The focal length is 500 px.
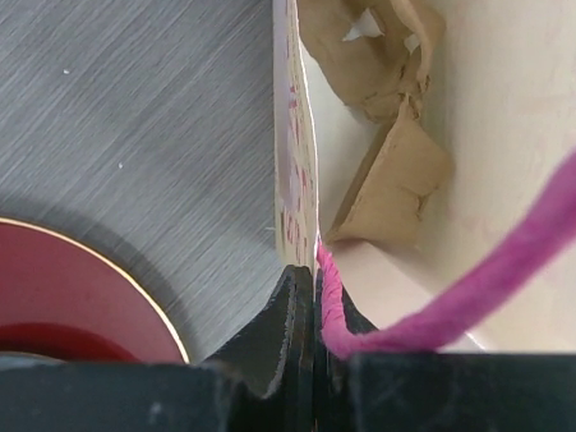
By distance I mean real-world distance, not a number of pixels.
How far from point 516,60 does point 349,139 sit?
0.138m

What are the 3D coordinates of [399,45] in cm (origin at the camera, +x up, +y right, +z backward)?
(11.6, 7.6, -33.6)

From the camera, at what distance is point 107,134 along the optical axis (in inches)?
14.35

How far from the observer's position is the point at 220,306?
1.283ft

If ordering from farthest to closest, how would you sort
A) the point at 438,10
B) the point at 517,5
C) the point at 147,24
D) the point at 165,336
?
the point at 165,336
the point at 147,24
the point at 438,10
the point at 517,5

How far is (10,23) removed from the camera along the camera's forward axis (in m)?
0.349

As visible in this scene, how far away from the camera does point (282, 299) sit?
0.113 m

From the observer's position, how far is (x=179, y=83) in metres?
0.360

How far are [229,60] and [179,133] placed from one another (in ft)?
0.207

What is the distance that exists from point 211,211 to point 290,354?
301 mm

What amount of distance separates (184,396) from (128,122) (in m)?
0.356

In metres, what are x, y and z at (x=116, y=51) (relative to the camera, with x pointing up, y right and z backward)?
(0.114, -0.118, -0.355)

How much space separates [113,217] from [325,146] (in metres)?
0.163

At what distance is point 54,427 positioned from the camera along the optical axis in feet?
0.107

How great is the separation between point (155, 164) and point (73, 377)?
34.8 centimetres

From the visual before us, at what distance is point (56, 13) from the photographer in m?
0.349

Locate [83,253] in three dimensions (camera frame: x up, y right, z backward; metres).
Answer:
(-0.026, -0.141, -0.357)

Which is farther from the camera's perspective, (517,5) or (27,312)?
(27,312)

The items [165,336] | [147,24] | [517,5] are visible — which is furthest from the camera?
[165,336]

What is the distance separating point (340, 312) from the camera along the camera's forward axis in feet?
0.342

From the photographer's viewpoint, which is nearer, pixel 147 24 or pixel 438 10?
pixel 438 10

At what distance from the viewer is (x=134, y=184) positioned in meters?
0.372
